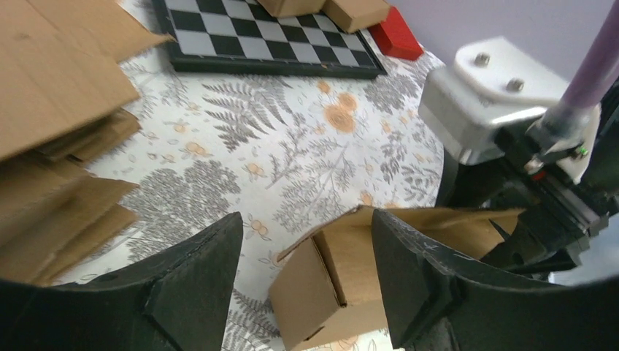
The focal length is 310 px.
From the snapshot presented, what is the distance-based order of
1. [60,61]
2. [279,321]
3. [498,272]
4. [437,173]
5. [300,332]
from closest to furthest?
[498,272], [60,61], [300,332], [279,321], [437,173]

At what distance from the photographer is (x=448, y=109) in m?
0.13

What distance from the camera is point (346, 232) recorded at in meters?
0.20

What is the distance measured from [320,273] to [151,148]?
19.2 centimetres

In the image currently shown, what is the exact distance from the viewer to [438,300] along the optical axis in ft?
0.23

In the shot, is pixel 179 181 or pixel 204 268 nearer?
pixel 204 268

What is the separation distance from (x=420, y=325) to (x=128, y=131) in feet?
0.84

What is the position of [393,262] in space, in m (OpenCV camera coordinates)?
(0.029, 0.029, 0.110)

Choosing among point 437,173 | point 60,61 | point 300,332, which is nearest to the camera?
point 60,61

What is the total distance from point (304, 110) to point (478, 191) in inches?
9.13

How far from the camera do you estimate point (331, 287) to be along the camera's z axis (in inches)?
6.99

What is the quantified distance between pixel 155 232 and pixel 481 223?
0.825 feet

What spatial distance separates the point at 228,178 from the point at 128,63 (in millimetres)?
158

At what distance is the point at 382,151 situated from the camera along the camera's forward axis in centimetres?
41.7

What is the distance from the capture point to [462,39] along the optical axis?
62.9 centimetres

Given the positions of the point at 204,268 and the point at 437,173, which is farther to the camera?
the point at 437,173

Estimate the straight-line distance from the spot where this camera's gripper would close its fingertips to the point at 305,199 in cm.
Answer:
17.3

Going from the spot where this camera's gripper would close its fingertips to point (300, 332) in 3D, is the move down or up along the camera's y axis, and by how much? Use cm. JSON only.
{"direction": "down", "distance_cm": 8.5}

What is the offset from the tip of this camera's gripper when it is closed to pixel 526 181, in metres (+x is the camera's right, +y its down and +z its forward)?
(0.108, -0.017, 0.003)

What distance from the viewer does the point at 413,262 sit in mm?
89

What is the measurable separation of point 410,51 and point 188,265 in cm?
58.8

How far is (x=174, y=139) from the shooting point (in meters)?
0.29

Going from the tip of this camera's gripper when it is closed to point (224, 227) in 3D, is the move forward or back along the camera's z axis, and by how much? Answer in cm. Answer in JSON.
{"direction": "back", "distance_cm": 3.0}

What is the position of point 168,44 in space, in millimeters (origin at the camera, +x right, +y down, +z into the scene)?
(-147, -139, 322)

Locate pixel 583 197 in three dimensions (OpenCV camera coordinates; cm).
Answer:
(12.5, 0.8, 14.2)

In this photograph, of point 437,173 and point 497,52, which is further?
point 437,173

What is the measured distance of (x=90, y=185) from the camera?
0.21m
